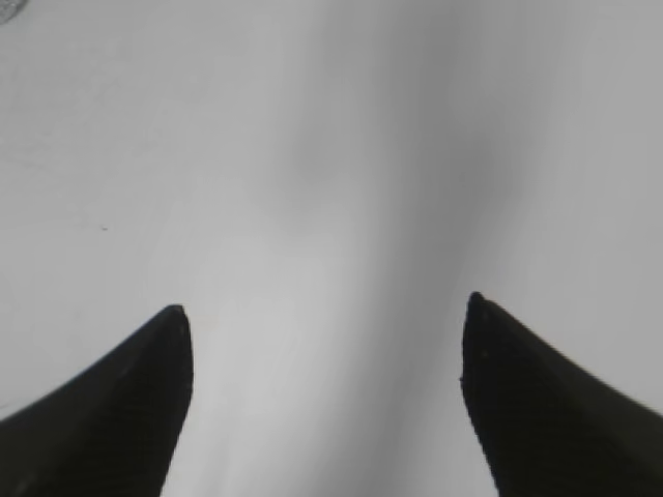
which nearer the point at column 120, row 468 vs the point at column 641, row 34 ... The point at column 120, row 468.
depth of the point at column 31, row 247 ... 29.4 centimeters.
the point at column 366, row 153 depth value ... 29.5 centimeters.
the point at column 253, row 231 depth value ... 29.7 centimeters.
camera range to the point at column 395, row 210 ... 29.8 centimeters.
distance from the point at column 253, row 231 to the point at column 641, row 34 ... 25.1 centimeters.
